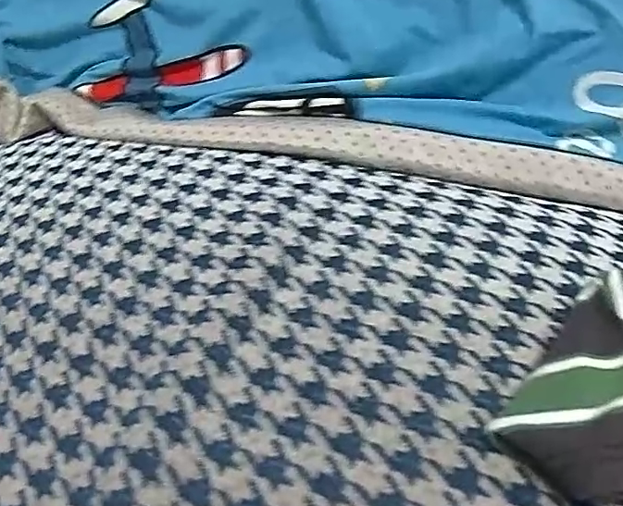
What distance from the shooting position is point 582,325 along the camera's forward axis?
0.29 meters

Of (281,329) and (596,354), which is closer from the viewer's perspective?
(596,354)

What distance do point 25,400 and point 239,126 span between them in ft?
0.84

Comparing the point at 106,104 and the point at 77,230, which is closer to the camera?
the point at 77,230

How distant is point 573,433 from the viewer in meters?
0.24

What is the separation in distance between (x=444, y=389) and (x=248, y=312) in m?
0.10

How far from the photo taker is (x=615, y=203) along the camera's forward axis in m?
0.41

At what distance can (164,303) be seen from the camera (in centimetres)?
35.4

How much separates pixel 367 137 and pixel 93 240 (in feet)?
0.62

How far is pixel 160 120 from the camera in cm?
52.4

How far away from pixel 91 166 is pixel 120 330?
0.19 metres

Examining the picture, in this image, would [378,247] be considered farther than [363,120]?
No

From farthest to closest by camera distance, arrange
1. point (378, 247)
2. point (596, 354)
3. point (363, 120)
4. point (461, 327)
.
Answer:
point (363, 120) > point (378, 247) > point (461, 327) > point (596, 354)

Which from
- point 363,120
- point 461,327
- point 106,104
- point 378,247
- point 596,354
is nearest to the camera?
point 596,354

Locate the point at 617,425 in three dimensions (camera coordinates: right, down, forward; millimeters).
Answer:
(115, 63, 236)

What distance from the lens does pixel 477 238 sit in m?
0.38

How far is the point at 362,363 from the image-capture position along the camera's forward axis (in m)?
0.31

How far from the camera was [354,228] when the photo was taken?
396 millimetres

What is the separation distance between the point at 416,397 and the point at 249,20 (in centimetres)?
34.2

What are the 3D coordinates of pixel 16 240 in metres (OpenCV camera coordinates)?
(-0.190, -0.017, 0.414)

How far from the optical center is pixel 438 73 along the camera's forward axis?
450mm

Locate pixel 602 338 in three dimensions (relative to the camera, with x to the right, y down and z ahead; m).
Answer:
(0.126, 0.035, 0.280)

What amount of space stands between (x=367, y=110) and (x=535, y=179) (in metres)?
0.12
